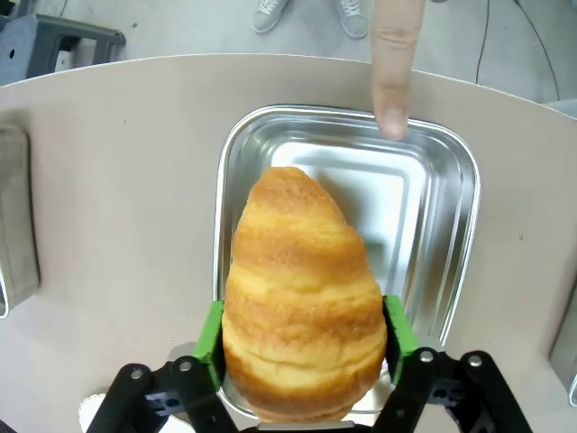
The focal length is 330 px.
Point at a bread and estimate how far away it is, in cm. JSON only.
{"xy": [301, 298], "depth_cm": 9.9}
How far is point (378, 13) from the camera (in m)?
0.108
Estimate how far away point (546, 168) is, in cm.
17.7
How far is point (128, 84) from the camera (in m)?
0.205
